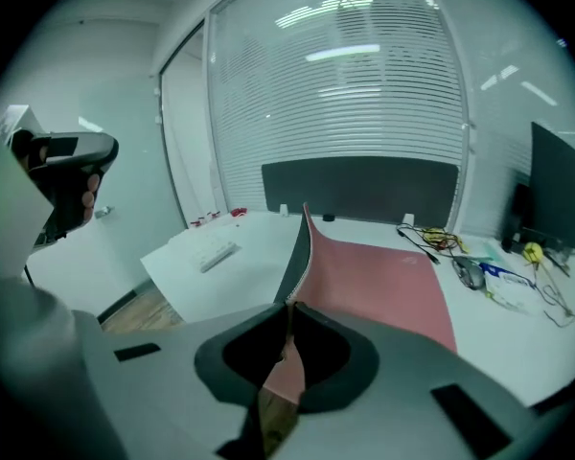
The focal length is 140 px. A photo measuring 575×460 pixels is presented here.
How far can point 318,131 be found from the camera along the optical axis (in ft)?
1.675

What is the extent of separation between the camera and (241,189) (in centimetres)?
83.1

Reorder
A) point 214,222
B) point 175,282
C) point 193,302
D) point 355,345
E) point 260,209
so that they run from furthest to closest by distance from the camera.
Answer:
point 260,209
point 214,222
point 175,282
point 193,302
point 355,345

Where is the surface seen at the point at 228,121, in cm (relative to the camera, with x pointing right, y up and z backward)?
(-33.7, 61.3, -67.7)

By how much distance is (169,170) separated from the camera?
1230 millimetres

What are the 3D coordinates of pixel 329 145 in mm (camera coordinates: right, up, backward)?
(164, 338, -515)

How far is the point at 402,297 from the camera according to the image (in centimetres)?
22.2

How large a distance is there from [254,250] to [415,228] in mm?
581

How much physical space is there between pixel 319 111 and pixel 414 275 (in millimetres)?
636

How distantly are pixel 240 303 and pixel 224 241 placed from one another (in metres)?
0.229

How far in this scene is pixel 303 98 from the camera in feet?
1.552

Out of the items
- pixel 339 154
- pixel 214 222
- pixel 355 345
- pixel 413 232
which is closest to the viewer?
pixel 355 345

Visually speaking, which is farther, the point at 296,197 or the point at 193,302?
the point at 296,197

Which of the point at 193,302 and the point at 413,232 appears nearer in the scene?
the point at 193,302

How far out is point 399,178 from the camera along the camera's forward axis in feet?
1.329

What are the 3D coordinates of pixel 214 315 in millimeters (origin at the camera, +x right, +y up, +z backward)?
(-146, -169, -246)

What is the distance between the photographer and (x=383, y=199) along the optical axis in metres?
0.461

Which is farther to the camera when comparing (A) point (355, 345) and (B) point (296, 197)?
(B) point (296, 197)

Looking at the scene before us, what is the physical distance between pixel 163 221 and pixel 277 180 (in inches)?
57.60

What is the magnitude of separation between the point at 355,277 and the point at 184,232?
77.7 centimetres

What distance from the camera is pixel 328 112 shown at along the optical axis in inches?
18.09

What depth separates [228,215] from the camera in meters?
0.828

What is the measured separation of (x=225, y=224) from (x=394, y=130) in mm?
818
